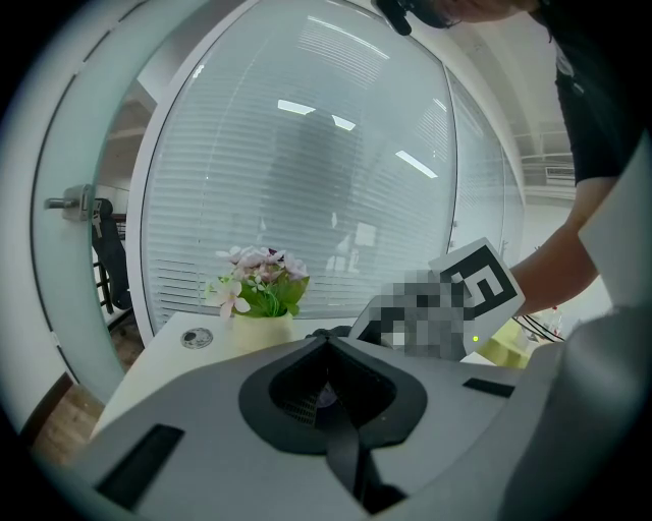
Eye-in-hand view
Question: What's the distance to the surface at (321, 270) from the camera position? (in millimetres)
Answer: about 421 mm

Question: Would the surface at (356, 265) be more than 200 mm from the camera in this shot?
Answer: yes

Question: Would the surface at (369, 270) be more than 200 mm from the camera in this shot?
Answer: yes

Question: Where along the depth axis is the surface at (272, 234), counting from the camera? (in millimetres)
Answer: about 360 mm

Question: Depth estimate for the surface at (310, 211), please. (in millimetres)
Answer: about 378 mm

Question: If I'm looking through this camera, how far away is the surface at (250, 377)? (in millimetres)
Answer: about 56 mm

